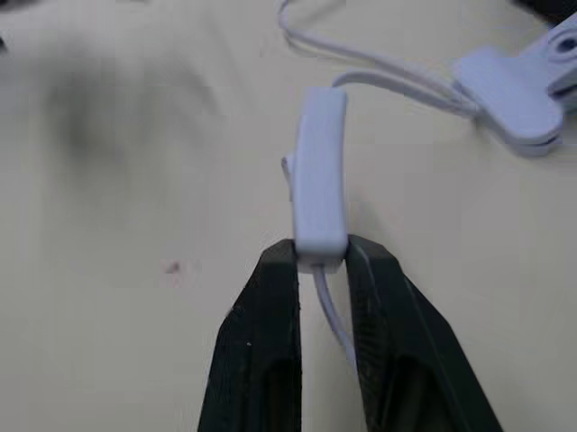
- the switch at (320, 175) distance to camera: 3.7 inches
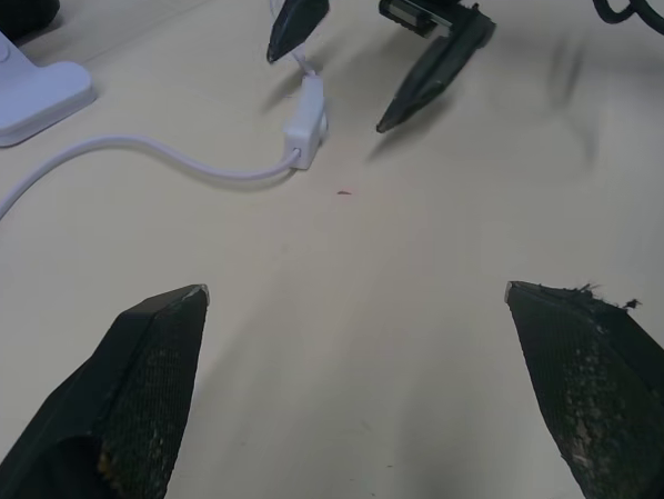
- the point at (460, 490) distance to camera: 5.3 inches
